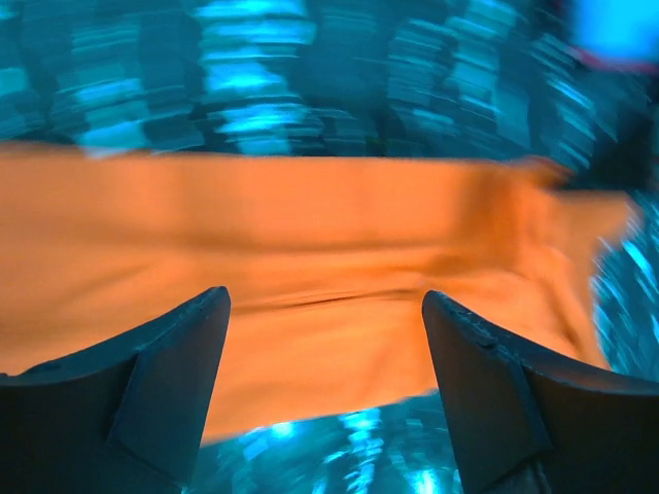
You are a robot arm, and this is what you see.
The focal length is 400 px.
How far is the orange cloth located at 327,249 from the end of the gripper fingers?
Roughly 6.7 inches.
